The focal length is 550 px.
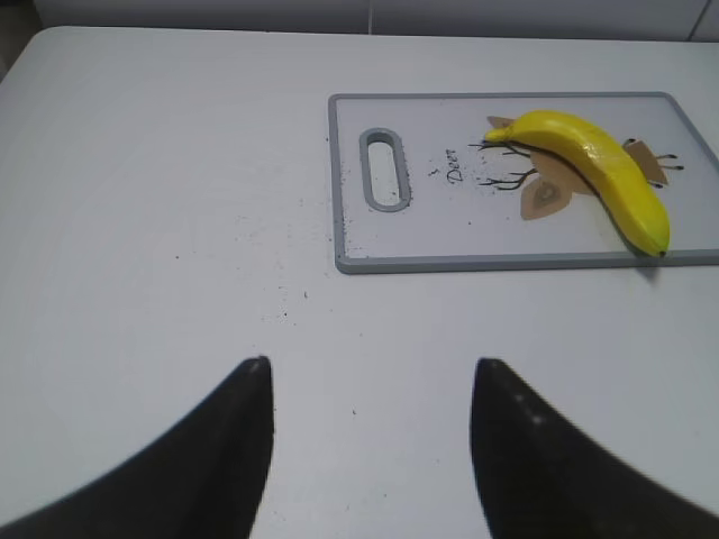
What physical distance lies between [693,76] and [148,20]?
63.8 cm

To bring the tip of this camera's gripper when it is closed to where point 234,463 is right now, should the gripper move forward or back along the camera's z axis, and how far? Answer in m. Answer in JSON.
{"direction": "back", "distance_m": 0.029}

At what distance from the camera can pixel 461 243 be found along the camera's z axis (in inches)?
17.54

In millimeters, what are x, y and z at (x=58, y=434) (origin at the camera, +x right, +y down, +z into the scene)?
(-185, 110, 339)

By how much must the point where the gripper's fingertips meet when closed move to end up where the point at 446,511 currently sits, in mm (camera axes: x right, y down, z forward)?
(46, 117, 201)

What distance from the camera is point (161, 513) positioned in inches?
2.56

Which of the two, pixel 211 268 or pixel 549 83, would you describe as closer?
pixel 211 268

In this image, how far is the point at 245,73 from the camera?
591 mm

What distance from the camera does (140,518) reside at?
6.4 centimetres

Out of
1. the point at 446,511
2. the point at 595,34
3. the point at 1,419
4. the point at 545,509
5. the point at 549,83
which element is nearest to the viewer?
the point at 545,509

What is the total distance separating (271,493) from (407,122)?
360 millimetres

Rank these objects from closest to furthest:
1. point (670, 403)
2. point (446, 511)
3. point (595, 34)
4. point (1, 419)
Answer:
point (446, 511), point (1, 419), point (670, 403), point (595, 34)

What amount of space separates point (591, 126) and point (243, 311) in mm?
343

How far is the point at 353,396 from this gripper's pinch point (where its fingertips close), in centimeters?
25.0

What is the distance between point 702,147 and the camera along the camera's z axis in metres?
0.536

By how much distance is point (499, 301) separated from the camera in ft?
1.370

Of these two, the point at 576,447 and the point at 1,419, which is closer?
the point at 576,447

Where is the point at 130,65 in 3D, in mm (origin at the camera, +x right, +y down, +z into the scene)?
(-246, -199, 590)

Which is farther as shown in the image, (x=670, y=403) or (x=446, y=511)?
(x=670, y=403)

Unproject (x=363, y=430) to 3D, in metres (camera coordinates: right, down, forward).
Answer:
(0.000, 0.112, 0.348)

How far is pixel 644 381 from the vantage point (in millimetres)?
381

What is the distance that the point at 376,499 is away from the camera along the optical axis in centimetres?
32.3

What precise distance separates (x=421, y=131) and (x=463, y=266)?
16.3 centimetres

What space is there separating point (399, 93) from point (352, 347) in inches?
12.00

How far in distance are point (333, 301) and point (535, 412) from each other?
0.322 metres

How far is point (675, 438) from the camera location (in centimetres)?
35.6

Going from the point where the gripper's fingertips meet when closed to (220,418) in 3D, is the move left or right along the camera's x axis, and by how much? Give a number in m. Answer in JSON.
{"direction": "left", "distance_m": 0.025}
